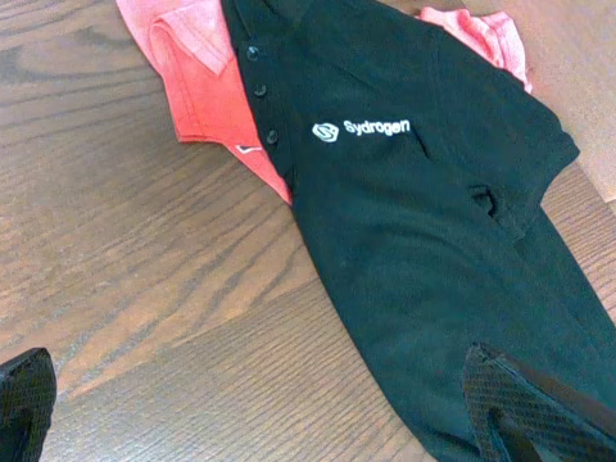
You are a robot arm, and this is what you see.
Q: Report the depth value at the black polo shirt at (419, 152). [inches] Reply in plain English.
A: It's roughly 14.0 inches from the lens.
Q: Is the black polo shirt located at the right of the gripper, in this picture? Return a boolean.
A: True
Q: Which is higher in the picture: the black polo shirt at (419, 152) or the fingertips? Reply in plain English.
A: In the picture, the black polo shirt at (419, 152) appears higher than the fingertips.
